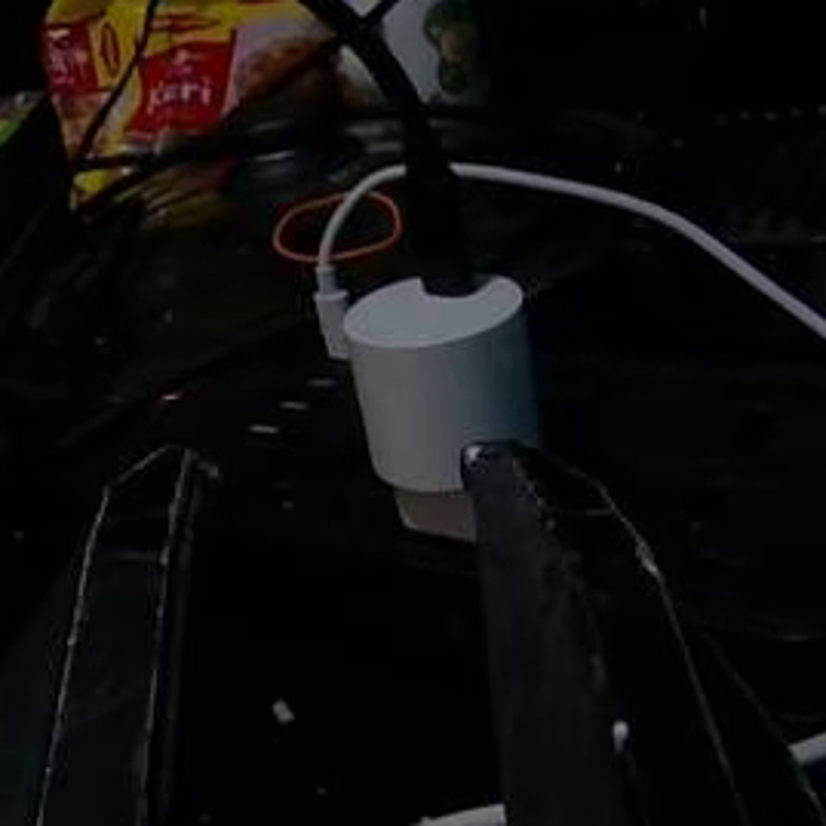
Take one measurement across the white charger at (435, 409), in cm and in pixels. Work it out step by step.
Actual size ≈ 3.0 cm
Endpoints: (364, 418), (532, 398)
Size in the image = sqrt((532 - 364)^2 + (418 - 398)^2) = 169 px
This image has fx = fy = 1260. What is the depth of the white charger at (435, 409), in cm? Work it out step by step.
Depth = focal length * actual size / size in the image = 1260 * 3.0 / 169 = 22.4 cm
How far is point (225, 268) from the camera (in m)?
0.448
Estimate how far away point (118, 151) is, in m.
0.618
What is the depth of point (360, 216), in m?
0.433
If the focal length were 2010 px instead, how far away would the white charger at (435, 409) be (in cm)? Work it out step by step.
Depth = focal length * actual size / size in the image = 2010 * 3.0 / 169 = 35.7 cm
